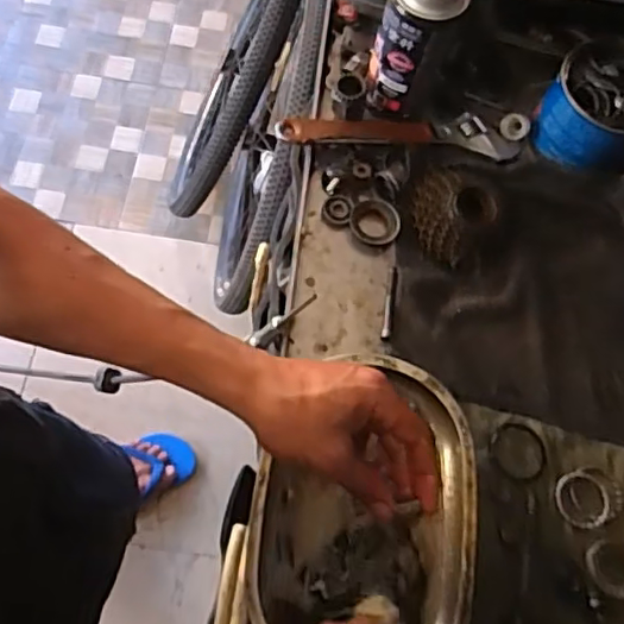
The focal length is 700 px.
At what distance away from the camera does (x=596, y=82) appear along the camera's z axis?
605mm

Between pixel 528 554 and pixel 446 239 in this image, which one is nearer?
pixel 528 554

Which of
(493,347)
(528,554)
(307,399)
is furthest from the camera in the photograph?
(493,347)

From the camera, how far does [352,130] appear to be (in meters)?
0.646

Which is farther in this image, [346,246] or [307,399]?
[346,246]

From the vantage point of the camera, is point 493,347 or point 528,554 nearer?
point 528,554

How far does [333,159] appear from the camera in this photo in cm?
65.3

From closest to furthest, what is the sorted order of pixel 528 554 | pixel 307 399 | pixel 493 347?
1. pixel 307 399
2. pixel 528 554
3. pixel 493 347

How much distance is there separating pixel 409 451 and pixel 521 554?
0.455ft

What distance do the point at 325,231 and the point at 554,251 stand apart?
0.676ft

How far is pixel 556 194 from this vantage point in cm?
65.3

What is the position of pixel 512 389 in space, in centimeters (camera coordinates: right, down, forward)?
(16.2, 5.6, 60.2)

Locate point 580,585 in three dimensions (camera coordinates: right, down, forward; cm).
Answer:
(19.0, 18.7, 55.6)

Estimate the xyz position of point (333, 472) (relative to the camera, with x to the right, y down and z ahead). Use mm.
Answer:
(12, 95, 464)

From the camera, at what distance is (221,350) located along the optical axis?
444 millimetres

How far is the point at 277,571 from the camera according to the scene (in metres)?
0.540

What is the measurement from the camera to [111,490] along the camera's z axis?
71.6cm

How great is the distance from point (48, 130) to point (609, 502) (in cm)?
146.5

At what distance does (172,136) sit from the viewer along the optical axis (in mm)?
1602

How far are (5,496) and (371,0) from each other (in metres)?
0.530

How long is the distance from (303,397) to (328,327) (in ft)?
0.530

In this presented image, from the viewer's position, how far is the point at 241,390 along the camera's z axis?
17.54 inches

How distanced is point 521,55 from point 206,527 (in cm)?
101.9
